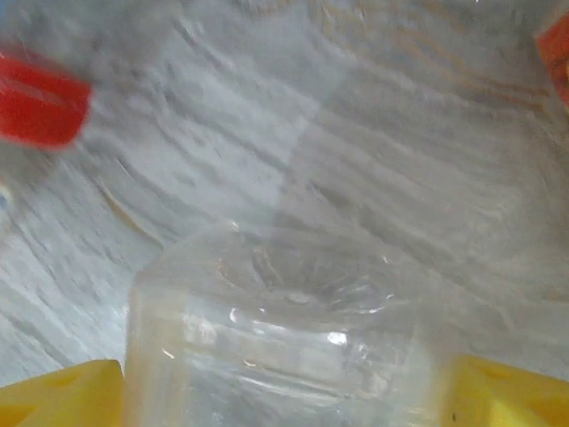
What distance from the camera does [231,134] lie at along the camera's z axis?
12.0 cm

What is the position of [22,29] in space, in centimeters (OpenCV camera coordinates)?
(-8.1, -5.7, 12.5)

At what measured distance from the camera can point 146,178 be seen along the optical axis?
0.411 feet

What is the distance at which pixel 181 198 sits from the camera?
125 millimetres

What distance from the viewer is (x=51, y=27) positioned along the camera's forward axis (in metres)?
0.123

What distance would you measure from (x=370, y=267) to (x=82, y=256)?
92 mm

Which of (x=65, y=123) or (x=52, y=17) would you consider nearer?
(x=65, y=123)

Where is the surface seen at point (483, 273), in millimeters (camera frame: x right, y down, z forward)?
(55, 17, 115)

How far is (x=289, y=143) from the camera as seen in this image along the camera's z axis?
4.65 inches

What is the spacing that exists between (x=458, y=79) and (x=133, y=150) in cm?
9.5

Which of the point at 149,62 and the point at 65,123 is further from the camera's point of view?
the point at 149,62

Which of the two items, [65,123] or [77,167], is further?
[77,167]

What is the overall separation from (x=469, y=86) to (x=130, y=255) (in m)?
0.110

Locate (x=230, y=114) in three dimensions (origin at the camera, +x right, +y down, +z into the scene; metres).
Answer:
(-0.016, -0.029, 0.119)

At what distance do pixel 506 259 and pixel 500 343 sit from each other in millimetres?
25

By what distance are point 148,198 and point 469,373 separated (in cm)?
9.8

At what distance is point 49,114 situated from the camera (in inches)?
3.48

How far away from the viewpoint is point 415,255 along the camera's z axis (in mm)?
117

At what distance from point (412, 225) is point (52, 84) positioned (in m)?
0.096

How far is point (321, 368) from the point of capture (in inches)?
4.80

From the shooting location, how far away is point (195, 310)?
12.2 cm
